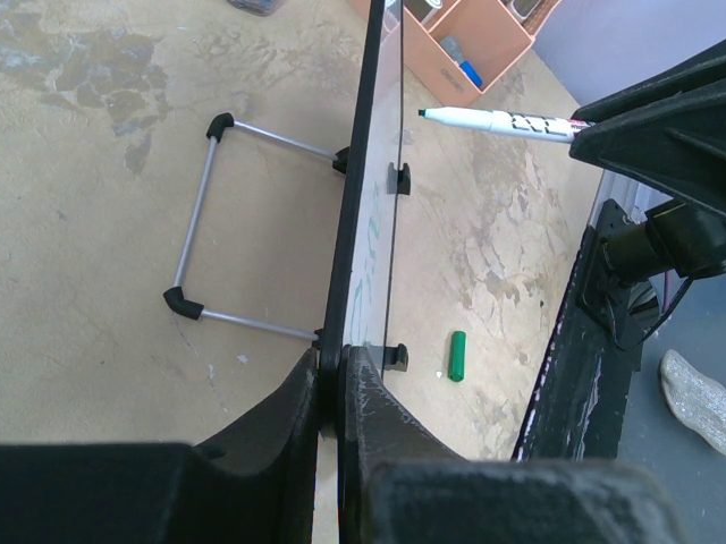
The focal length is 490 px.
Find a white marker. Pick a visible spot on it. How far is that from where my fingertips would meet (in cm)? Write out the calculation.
Where the fingertips would meet: at (339, 359), depth ≈ 14.8 cm
White marker: at (533, 127), depth ≈ 21.3 cm
Forward = object depth - fingertip depth = 21.3 - 14.8 = 6.5 cm
Right of the fingertips ≈ 8.2 cm
Down from the fingertips ≈ -9.1 cm
Straight-line distance = √(forward² + right² + down²) = √(6.5² + 8.2² + (-9.1)²) = 13.9 cm
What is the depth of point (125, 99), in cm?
32.8
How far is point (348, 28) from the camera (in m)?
0.484
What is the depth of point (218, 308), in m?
0.314
